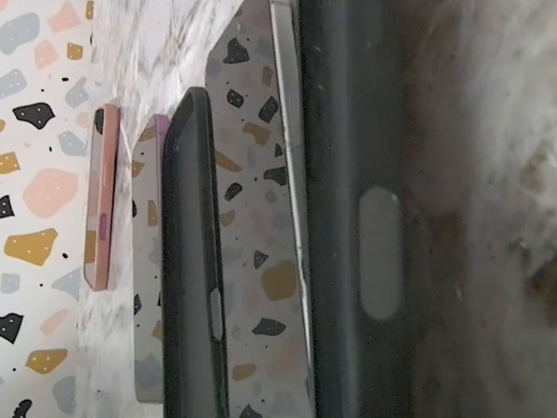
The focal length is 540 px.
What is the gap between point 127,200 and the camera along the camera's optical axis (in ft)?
1.385

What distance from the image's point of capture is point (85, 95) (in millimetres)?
721

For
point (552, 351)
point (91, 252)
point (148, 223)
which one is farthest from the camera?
point (91, 252)

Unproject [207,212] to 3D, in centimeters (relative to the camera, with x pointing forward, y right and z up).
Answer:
(23.6, -2.9, 0.0)

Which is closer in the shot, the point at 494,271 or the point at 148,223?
the point at 494,271

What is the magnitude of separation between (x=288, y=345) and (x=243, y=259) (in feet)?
0.112

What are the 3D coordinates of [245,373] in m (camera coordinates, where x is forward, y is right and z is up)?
(0.187, -0.010, -0.050)

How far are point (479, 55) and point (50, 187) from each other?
666 millimetres

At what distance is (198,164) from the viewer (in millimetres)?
254

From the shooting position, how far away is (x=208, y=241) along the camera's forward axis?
234 mm

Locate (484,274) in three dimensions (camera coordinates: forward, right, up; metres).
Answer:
(0.107, 0.042, -0.012)

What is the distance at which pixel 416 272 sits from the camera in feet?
0.412

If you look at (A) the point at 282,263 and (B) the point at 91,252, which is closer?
(A) the point at 282,263

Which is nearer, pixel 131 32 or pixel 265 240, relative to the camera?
pixel 265 240

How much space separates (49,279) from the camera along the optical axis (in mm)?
682

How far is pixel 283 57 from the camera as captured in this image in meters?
0.173

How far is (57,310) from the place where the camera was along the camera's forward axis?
68.2 cm

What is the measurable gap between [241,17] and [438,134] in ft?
0.352

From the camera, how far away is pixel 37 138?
27.34 inches

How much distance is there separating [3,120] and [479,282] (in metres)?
0.691

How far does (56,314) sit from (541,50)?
67.7 centimetres

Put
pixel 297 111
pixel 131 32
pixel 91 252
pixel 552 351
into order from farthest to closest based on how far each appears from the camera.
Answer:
pixel 91 252
pixel 131 32
pixel 297 111
pixel 552 351

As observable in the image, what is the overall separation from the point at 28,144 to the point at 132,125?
327 mm
